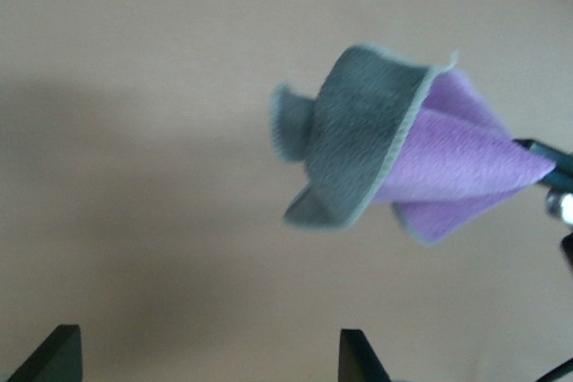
The gap from the gripper tips to the towel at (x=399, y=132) is around 0.131 meters.
